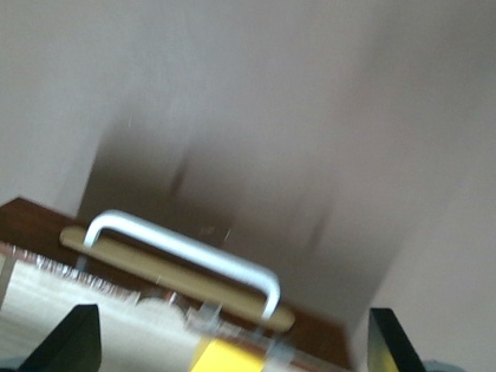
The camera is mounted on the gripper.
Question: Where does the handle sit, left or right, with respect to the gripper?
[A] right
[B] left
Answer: [B]

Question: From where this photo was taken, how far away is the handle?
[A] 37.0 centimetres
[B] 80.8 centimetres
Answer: [A]

